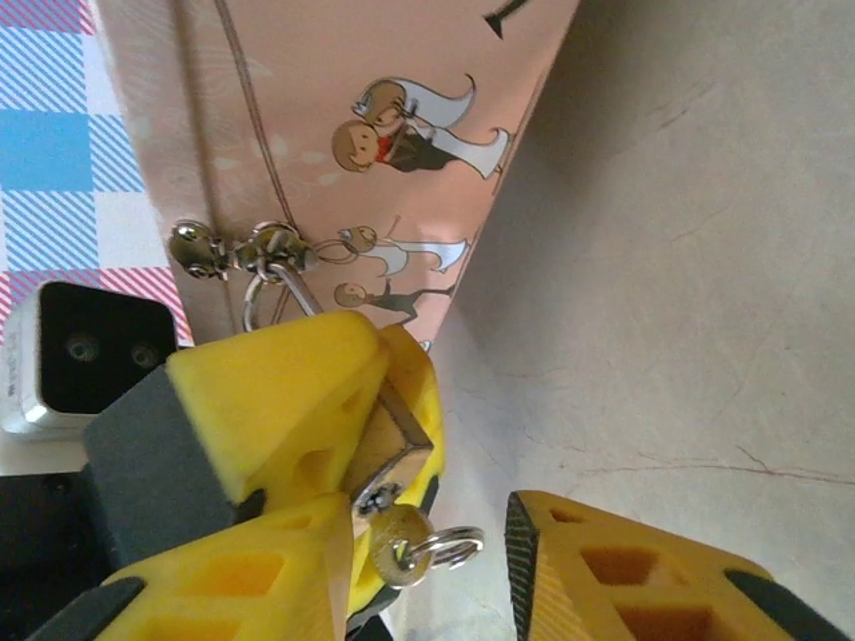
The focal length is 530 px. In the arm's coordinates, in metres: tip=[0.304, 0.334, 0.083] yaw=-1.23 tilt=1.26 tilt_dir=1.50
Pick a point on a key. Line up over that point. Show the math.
Key: at (405, 550)
Going straight down, the gripper lands at: (726, 471)
Error right in the picture ~ -0.017 m
Error up in the picture ~ -0.014 m
Picture right, in the arm's axes = (cos(yaw), sin(yaw)) = (cos(-1.23), sin(-1.23)) = (0.334, -0.942)
Picture up, in the arm's axes = (-sin(yaw), cos(yaw)) = (0.942, 0.334)
Move = error right * picture right + error up * picture up = -0.017 * (0.334, -0.942) + (-0.014) * (0.942, 0.334) = (-0.019, 0.011) m
New position = tip + move = (0.304, 0.334) + (-0.019, 0.011) = (0.285, 0.345) m
Length of the move = sqrt((-0.019)**2 + 0.011**2) = 0.022 m
Lined up to begin with (within 0.02 m)? 0.022 >= 0.02, so no
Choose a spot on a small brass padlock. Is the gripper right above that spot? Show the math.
Small brass padlock: at (396, 436)
Going straight down, the gripper lands at: (726, 471)
Error right in the picture ~ -0.009 m
Error up in the picture ~ 0.013 m
Picture right, in the arm's axes = (cos(yaw), sin(yaw)) = (cos(-1.23), sin(-1.23)) = (0.334, -0.942)
Picture up, in the arm's axes = (-sin(yaw), cos(yaw)) = (0.942, 0.334)
Move = error right * picture right + error up * picture up = -0.009 * (0.334, -0.942) + 0.013 * (0.942, 0.334) = (0.009, 0.013) m
New position = tip + move = (0.304, 0.334) + (0.009, 0.013) = (0.313, 0.347) m
Length of the move = sqrt(0.009**2 + 0.013**2) = 0.016 m
Lined up (within 0.02 m)? 0.016 < 0.02, so yes
